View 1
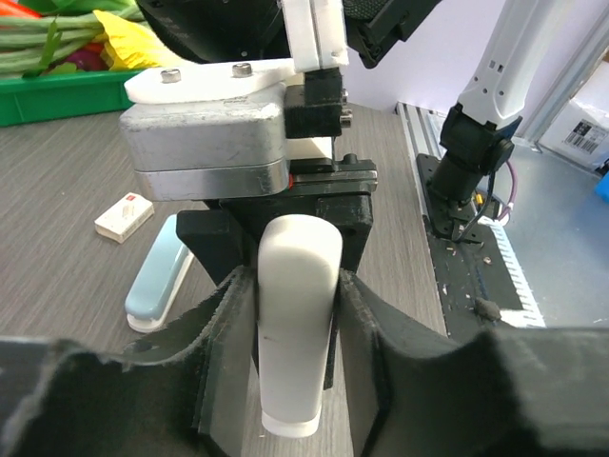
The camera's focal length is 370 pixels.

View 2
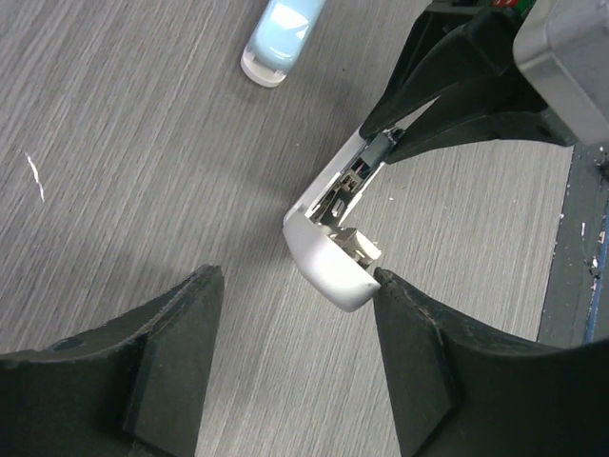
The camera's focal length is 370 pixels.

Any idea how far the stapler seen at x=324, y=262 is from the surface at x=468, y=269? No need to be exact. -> Around 20 centimeters.
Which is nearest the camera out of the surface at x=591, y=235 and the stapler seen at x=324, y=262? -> The stapler seen at x=324, y=262.
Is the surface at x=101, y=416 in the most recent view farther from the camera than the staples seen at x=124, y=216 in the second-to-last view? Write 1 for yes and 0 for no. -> 0
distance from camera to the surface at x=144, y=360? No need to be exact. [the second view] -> Around 8 centimeters.
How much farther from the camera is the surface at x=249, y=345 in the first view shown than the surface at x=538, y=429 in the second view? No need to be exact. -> 6 centimeters.
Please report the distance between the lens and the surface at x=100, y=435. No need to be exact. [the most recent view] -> Around 6 centimeters.
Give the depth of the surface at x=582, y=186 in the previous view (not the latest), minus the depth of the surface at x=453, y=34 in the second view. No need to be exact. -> 56 centimeters.
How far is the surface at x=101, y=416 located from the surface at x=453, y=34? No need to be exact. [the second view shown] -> Around 16 centimeters.
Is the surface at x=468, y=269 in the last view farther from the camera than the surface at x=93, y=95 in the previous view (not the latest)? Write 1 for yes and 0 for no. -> 0
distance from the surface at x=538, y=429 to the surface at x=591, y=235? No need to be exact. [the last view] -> Around 38 centimeters.
